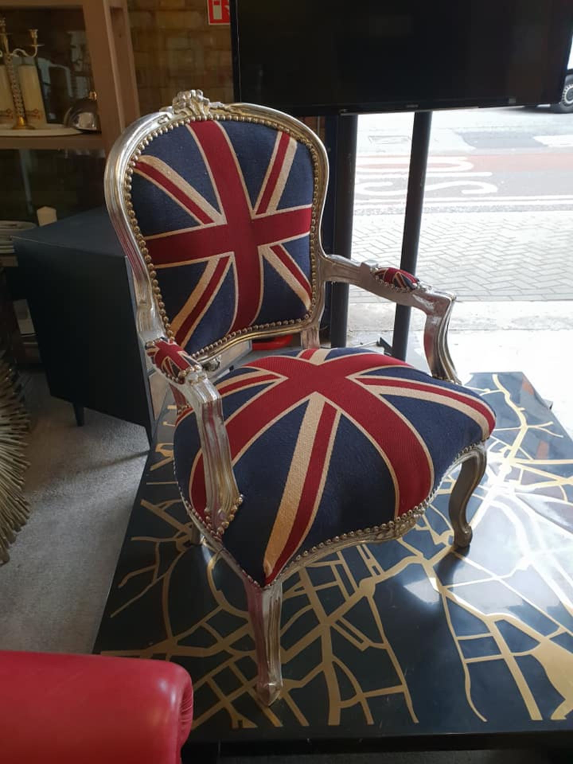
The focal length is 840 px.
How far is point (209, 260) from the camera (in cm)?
157.3
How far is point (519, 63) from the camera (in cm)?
194.3
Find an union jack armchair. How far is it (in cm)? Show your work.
Position in the image: (288, 406)
Edge pixels: (178, 95), (352, 539)
Size in the image = sqrt((352 - 178)**2 + (539 - 95)**2) = 477 px
True size ~ 84.3 cm
Distance from the camera = focal length * true size / size in the image = 840 * 84.3 / 477 = 148.5 cm
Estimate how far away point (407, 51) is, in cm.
190.6
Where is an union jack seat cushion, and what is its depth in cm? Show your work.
Position in the image: (328, 449)
Edge pixels: (183, 495), (479, 399)
Size in the image = sqrt((479 - 183)**2 + (495 - 399)**2) = 311 px
True size ~ 50.9 cm
Distance from the camera = focal length * true size / size in the image = 840 * 50.9 / 311 = 137.5 cm
